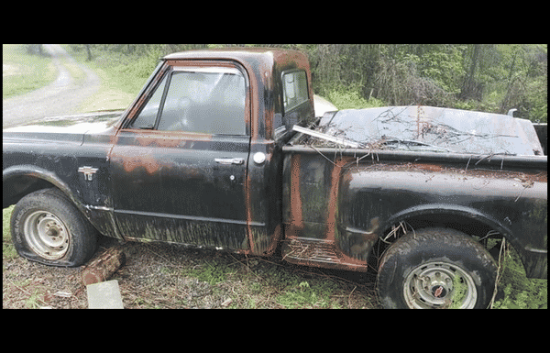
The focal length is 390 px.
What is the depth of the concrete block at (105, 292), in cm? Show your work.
Opposite edges: (86, 294), (121, 294)
Actual size: about 29.2 cm
Size in the image = 121 - 86 = 35 px
Depth = focal length * actual size / size in the image = 390 * 29.2 / 35 = 325.4 cm
